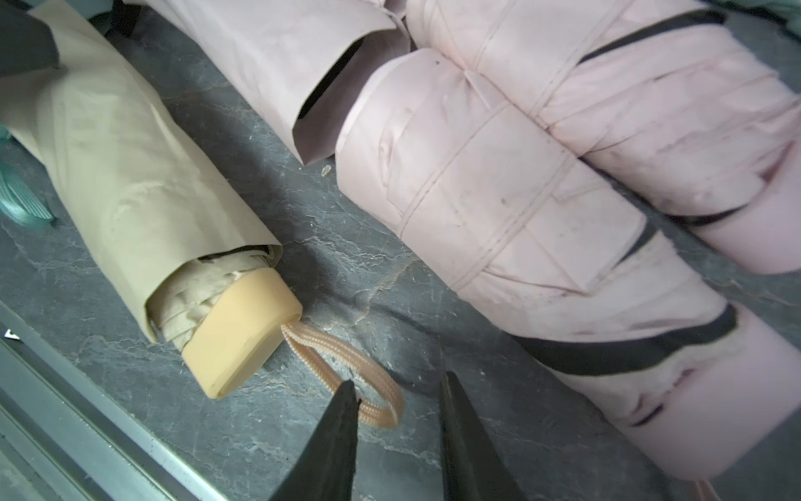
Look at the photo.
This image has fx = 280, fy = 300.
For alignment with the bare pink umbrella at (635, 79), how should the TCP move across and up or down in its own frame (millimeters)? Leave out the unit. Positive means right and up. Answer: (77, 92)
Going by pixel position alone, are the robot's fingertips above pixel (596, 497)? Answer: yes
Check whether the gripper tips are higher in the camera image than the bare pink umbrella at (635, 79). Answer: no
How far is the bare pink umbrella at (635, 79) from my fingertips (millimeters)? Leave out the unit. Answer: 127
